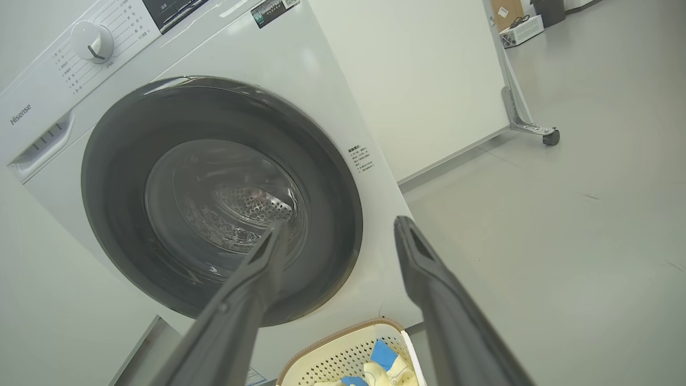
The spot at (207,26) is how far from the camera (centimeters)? 35.2 centimeters
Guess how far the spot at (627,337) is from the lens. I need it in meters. 0.420 meters
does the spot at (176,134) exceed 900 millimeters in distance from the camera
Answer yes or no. no
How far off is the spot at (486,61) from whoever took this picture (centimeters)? 98.6 centimeters
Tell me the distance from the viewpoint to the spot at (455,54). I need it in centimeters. 96.7 centimeters
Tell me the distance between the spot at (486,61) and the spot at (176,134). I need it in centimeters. 105.7 centimeters
